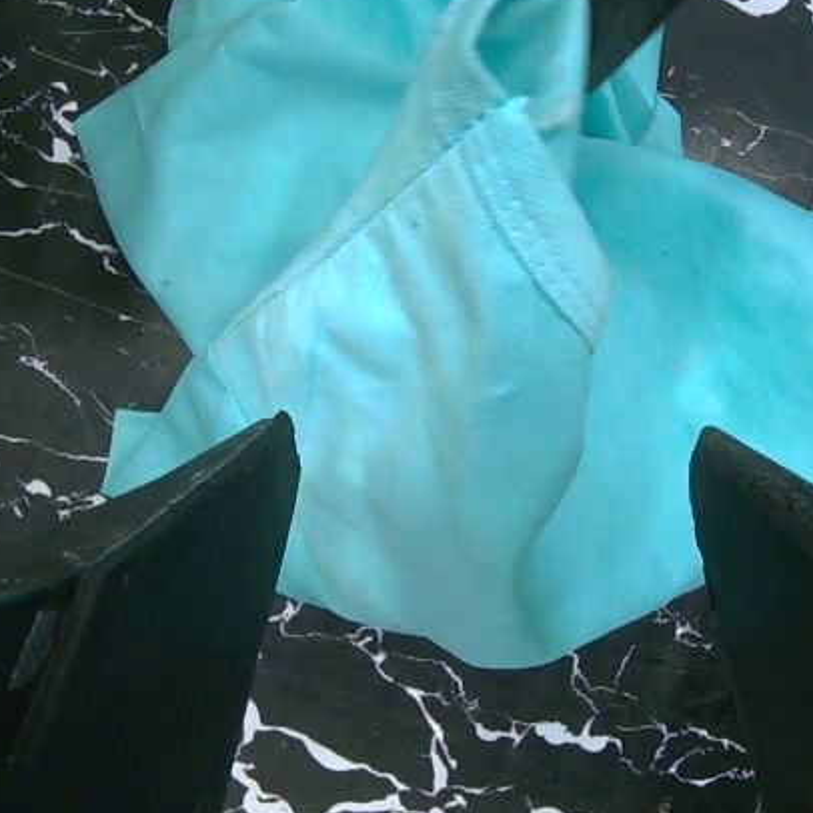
[request] What's the along-axis gap between the gripper tips and the cloth located at (429, 249)? I need it in cm. Leave out the unit.
[reply] 2.6
[request] The gripper needs to line up with the cloth located at (429, 249); what side-to-side move does that take? I need it in cm. Leave out the unit. Use signs: + is right.
[reply] -1.1
